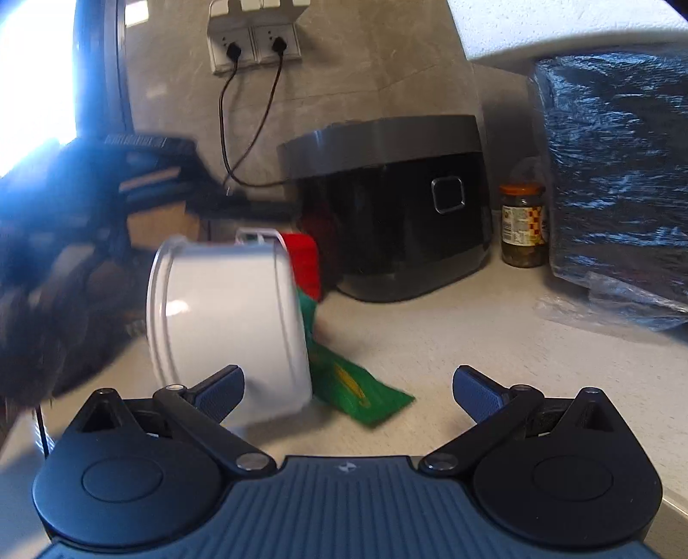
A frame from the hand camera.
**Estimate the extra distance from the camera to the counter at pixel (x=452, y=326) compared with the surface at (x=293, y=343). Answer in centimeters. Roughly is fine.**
15 cm.

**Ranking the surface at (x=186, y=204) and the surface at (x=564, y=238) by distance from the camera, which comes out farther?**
The surface at (x=564, y=238).

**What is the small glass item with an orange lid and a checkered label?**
A jar

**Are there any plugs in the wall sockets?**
Yes, two black plugs.

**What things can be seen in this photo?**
There is a dark kitchen appliance, a white tub, a green packet, a small jar, something wrapped in plastic, wall sockets with plugs, and two robot grippers.

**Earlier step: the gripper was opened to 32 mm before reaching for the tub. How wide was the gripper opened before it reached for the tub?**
It was opened to 32 mm.

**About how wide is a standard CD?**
A standard CD is about 12 centimetres across.

